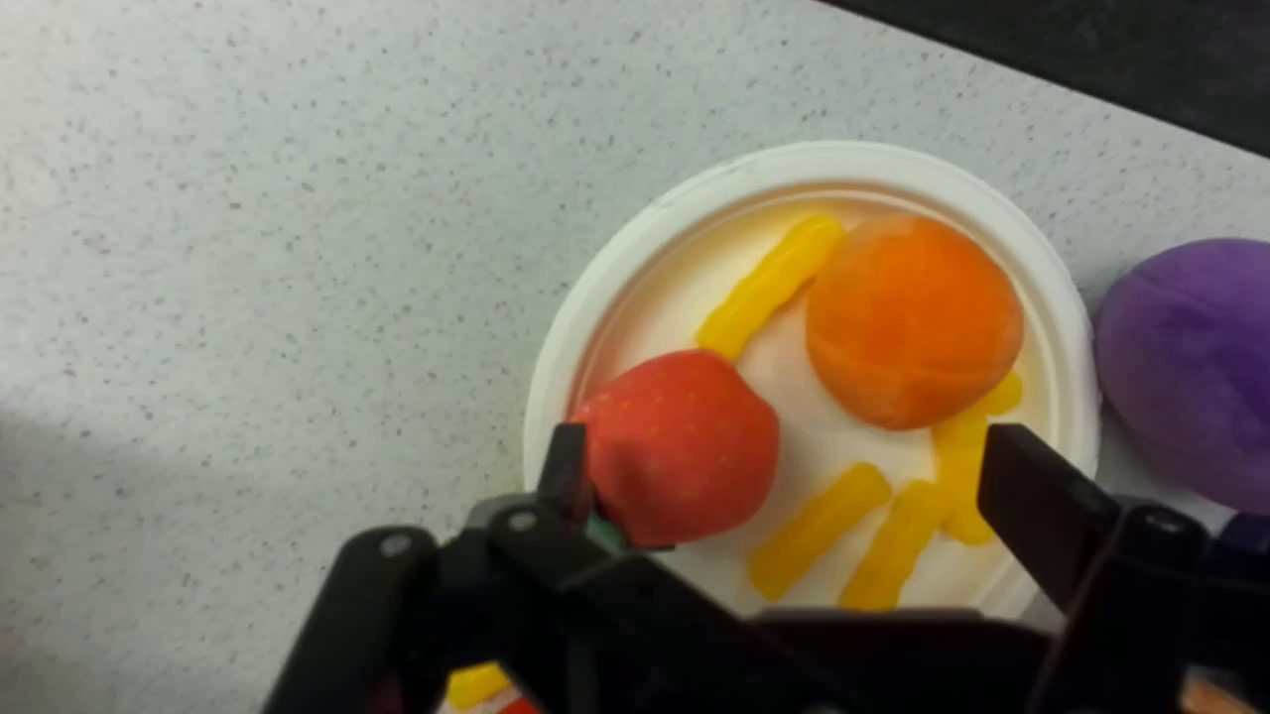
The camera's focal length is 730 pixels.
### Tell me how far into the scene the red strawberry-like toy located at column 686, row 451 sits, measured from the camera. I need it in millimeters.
Roughly 178 millimeters from the viewpoint.

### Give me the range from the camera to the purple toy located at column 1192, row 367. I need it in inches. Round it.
The depth is 7 inches.

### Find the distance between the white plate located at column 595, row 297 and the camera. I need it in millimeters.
I'd estimate 202 millimeters.

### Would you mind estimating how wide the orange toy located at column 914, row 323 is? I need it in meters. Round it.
I'd say 0.05 meters.

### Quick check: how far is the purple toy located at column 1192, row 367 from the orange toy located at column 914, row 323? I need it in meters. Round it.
Around 0.08 meters, point to point.

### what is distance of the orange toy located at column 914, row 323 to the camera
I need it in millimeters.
Close to 178 millimeters.

